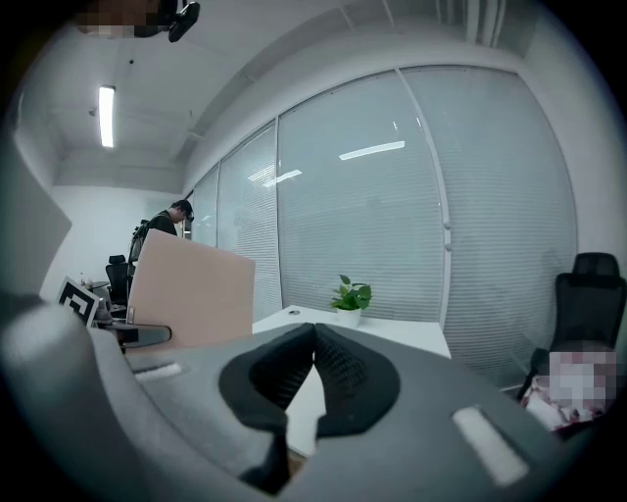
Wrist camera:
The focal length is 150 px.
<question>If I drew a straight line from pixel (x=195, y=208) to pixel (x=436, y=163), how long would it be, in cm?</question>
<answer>323.7 cm</answer>
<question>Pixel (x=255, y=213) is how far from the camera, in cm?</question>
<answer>129.2 cm</answer>
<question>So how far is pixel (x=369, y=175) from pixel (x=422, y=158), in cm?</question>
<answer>32.1 cm</answer>
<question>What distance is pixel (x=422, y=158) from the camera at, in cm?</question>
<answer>62.7 cm</answer>
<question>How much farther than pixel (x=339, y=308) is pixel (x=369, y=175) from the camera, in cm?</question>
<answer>19.9 cm</answer>
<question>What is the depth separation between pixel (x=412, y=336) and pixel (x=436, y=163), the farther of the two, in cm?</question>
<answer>13.7 cm</answer>
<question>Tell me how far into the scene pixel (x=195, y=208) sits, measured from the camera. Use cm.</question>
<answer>220.5 cm</answer>
